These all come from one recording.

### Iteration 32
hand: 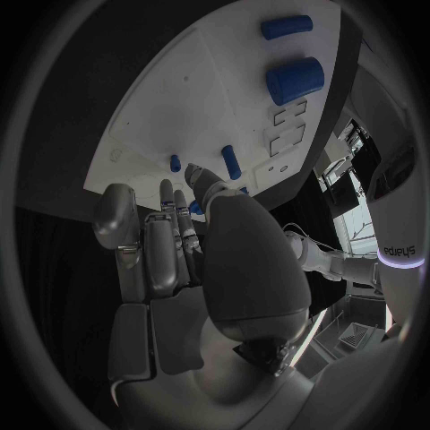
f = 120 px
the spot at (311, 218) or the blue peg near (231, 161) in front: The blue peg near (231, 161)
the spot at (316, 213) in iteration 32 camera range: 1195 mm

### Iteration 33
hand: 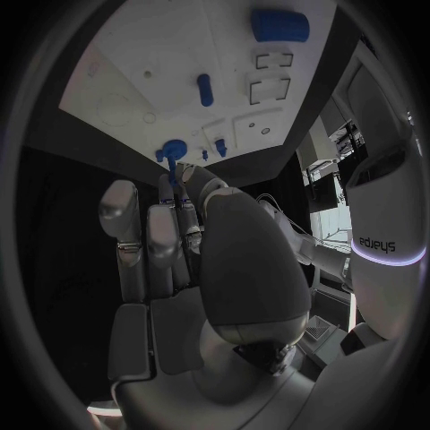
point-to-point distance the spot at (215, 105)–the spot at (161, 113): 94 mm
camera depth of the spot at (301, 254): 493 mm
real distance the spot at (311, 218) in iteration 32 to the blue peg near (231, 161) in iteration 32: 1642 mm
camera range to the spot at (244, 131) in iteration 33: 255 mm
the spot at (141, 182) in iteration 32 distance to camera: 171 mm
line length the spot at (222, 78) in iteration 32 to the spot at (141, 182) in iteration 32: 162 mm
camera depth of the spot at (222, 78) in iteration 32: 87 mm
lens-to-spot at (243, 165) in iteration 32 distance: 222 mm
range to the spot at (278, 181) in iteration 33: 1363 mm
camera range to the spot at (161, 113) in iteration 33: 161 mm
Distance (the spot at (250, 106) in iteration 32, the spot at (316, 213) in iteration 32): 1674 mm
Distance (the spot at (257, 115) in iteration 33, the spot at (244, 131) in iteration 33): 49 mm
